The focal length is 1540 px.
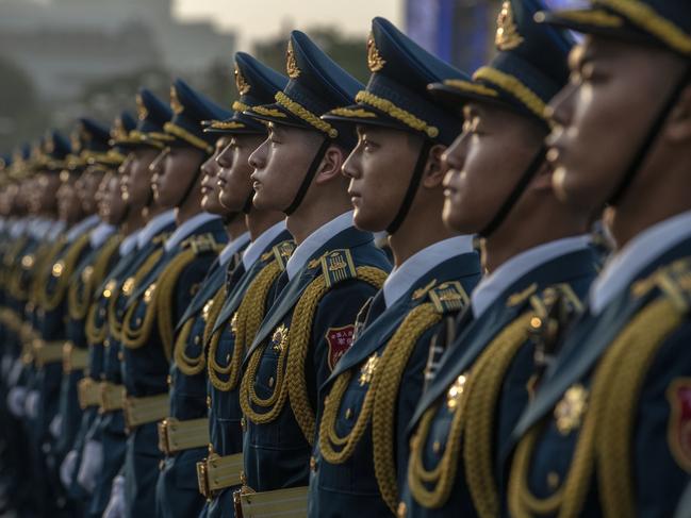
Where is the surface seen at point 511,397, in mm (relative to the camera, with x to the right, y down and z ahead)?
(358, 298, 3322)

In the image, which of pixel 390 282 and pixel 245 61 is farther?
pixel 245 61

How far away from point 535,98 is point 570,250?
36cm

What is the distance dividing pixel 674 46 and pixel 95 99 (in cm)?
6190

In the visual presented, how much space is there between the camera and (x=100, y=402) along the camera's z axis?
8.23m

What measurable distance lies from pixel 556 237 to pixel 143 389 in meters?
3.86

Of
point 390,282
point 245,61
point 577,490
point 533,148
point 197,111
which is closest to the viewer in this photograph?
point 577,490

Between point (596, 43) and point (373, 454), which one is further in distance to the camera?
point (373, 454)

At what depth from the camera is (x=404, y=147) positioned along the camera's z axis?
4422 millimetres

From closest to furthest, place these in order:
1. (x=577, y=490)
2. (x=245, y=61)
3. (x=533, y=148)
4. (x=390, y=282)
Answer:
(x=577, y=490) → (x=533, y=148) → (x=390, y=282) → (x=245, y=61)

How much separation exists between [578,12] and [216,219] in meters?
4.46

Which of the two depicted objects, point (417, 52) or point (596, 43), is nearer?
point (596, 43)

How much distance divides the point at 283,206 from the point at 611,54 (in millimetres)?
2556

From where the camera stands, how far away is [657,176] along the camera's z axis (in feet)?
9.48

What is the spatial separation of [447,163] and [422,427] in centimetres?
62

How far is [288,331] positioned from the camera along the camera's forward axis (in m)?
5.02

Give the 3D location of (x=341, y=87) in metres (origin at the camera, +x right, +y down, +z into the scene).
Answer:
(-0.01, -0.60, 5.39)

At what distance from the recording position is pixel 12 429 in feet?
45.6

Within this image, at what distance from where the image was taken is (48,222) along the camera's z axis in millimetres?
13836

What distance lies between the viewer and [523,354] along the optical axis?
3.37m

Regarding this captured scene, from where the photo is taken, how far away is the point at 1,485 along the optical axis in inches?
559

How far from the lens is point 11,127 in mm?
73375

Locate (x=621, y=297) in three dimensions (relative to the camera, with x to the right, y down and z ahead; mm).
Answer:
(508, 71, 2836)
